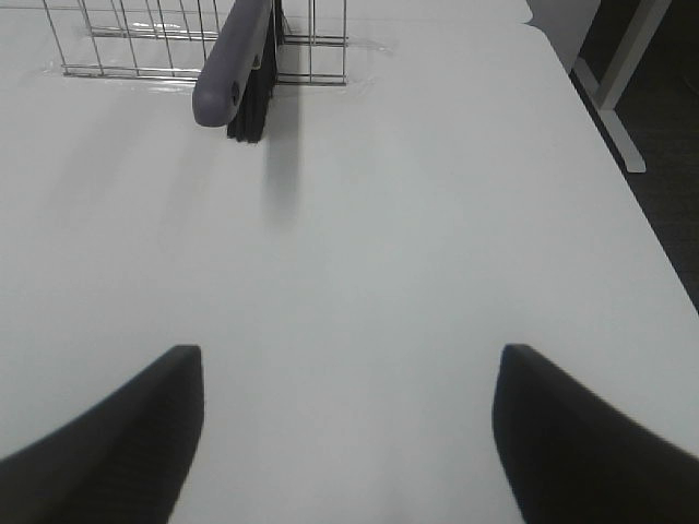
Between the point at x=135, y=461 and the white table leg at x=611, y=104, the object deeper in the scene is the white table leg at x=611, y=104.
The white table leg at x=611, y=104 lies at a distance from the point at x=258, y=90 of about 135.2cm.
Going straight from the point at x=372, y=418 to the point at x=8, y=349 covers 24.6cm.
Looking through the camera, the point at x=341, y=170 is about 49.9cm away.
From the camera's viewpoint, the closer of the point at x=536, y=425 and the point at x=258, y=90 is the point at x=536, y=425.
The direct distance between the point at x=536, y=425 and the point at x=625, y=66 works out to 158.7cm.
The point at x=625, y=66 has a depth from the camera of 144.2cm.
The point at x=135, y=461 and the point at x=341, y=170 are 42.7cm apart.
